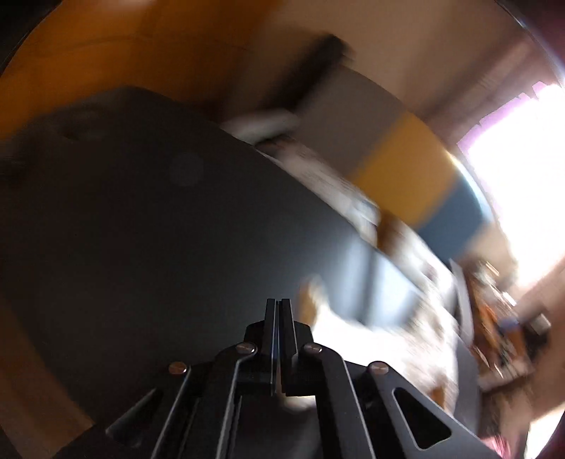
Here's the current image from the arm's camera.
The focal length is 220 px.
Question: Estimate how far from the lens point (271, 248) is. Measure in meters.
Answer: Approx. 0.34 meters.

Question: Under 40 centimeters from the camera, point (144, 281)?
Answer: Yes.

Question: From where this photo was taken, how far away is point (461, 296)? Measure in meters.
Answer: Approx. 0.76 meters.

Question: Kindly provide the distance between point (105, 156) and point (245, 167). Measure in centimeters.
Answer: Approx. 29 centimeters.

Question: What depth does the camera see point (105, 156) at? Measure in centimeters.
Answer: Approx. 28 centimeters.

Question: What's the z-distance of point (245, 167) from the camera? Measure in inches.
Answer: Approx. 17 inches.

